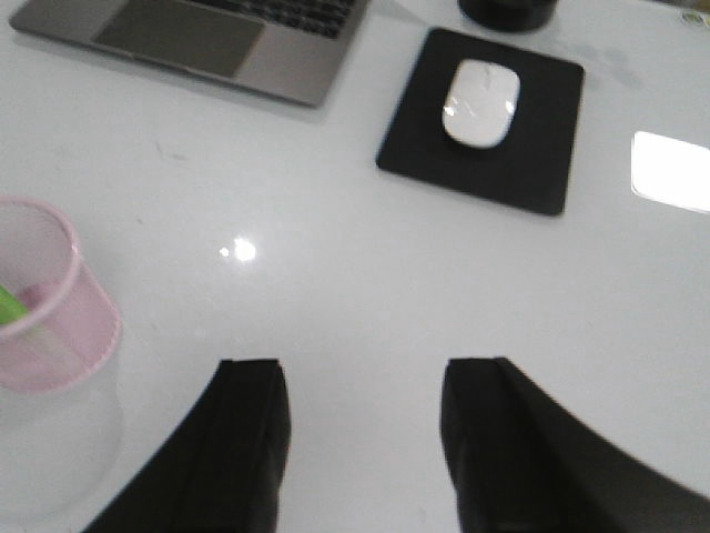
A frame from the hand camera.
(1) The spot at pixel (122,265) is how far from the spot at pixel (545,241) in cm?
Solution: around 32.4 cm
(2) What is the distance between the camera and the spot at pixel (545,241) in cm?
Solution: around 44.2 cm
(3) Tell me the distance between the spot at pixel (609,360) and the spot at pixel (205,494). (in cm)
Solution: around 38.1 cm
